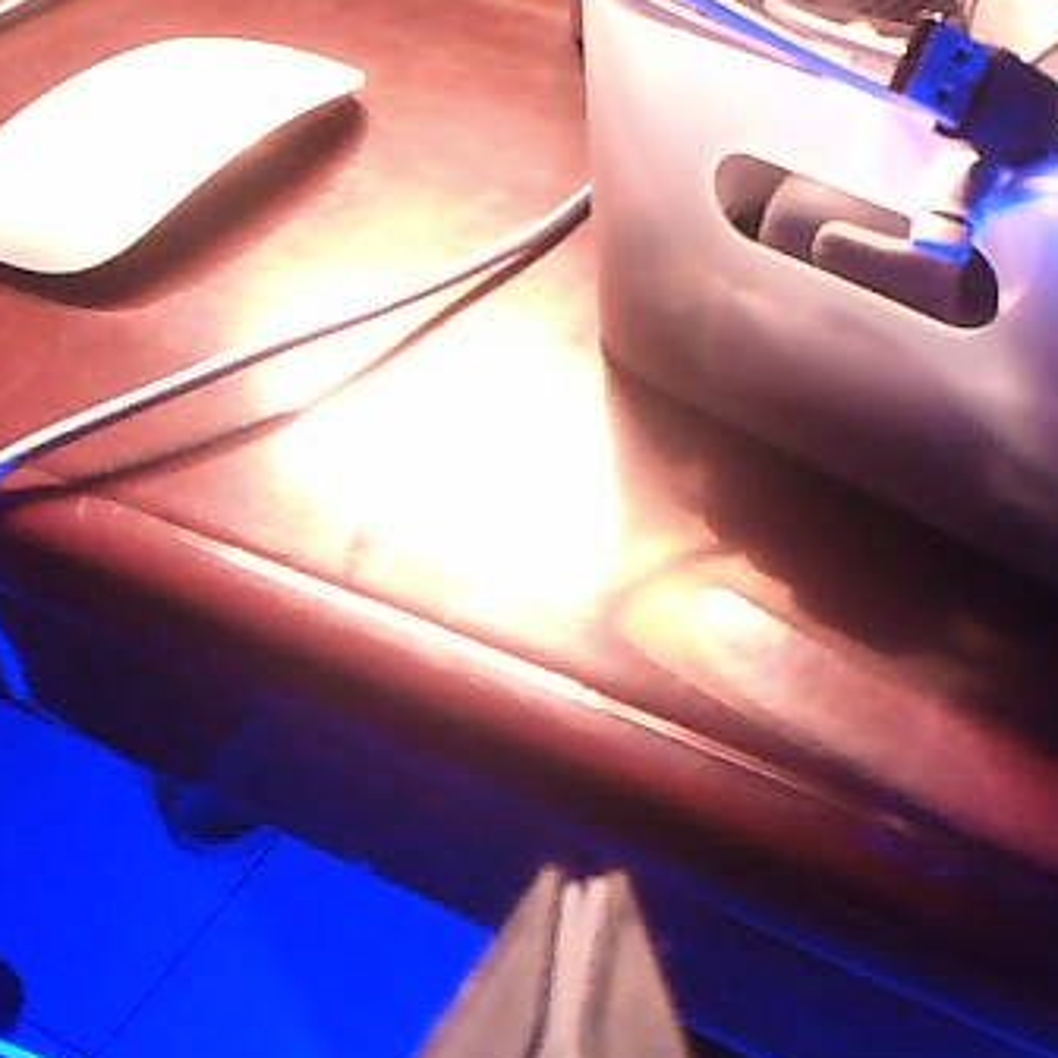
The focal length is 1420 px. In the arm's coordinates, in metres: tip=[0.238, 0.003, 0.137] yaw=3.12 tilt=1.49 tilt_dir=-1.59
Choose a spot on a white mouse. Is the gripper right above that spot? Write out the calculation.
White mouse: at (149, 149)
Spot straight below the gripper: below the picture
Gap right in the picture ≈ -0.142 m
Gap up in the picture ≈ 0.273 m
Picture right, in the arm's axes = (cos(yaw), sin(yaw)) = (cos(3.12), sin(3.12)) = (-1.000, 0.022)
Picture up, in the arm's axes = (-sin(yaw), cos(yaw)) = (-0.022, -1.000)
Move = gap right × picture right + gap up × picture up = -0.142 × (-1.000, 0.022) + 0.273 × (-0.022, -1.000) = (0.136, -0.276) m
Target = tip + move = (0.238, 0.003) + (0.136, -0.276) = (0.374, -0.273) m
Length of the move = √(0.136² + (-0.276)²) = 0.308 m
Lined up (within 0.02 m)? 0.308 ≥ 0.02, so no
